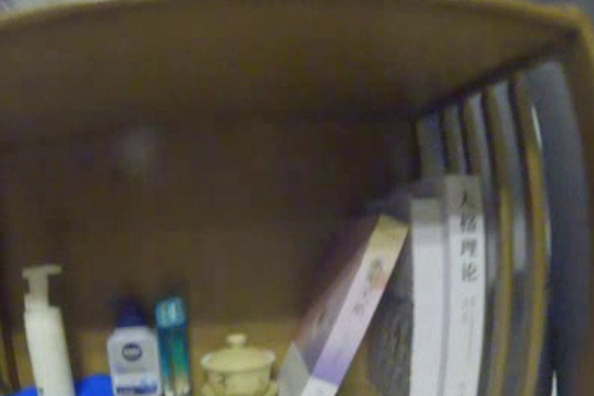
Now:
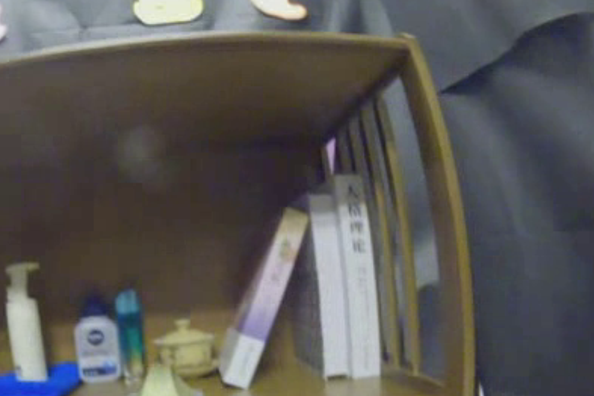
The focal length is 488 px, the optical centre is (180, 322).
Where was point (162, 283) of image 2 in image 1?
[213, 283]
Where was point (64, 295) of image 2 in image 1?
[94, 298]
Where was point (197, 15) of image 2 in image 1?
out of view
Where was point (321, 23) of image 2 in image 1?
out of view
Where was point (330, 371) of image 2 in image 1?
out of view
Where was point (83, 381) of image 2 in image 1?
out of view
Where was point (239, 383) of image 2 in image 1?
out of view
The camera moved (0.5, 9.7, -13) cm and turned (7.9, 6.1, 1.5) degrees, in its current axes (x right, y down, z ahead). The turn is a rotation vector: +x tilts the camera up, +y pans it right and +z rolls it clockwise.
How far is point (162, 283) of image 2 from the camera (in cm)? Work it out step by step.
Match in image 1: (213, 283)
Lens distortion: too large to triangulate
Estimated depth: about 70.7 cm
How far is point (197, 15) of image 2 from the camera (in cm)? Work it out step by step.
Match in image 1: out of view, so can't triangulate
Estimated depth: about 109.6 cm
